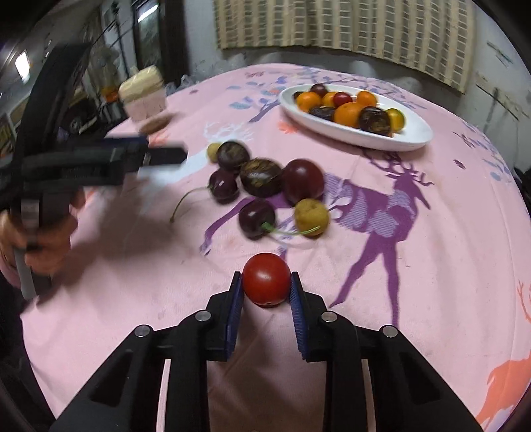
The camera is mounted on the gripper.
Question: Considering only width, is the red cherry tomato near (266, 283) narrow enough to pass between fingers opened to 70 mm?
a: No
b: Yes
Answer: b: Yes

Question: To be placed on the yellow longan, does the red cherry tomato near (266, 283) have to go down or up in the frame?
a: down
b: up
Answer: b: up

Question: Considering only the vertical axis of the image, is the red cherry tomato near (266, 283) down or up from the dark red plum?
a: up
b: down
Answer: b: down

